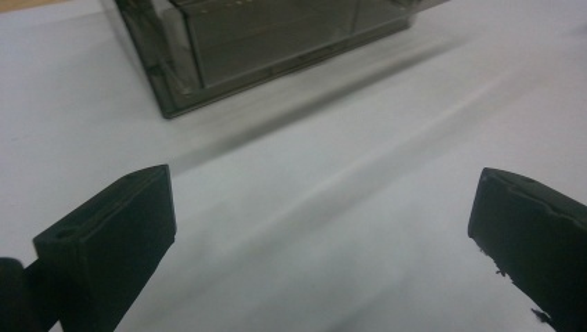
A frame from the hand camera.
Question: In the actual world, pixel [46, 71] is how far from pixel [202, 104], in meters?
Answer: 0.131 m

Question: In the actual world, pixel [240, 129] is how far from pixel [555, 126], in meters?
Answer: 0.215 m

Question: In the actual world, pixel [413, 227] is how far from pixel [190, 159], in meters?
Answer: 0.131 m

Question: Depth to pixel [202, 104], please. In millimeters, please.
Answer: 204 mm

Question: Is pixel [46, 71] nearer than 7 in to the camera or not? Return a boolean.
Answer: False

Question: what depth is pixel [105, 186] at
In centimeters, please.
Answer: 16.7 cm

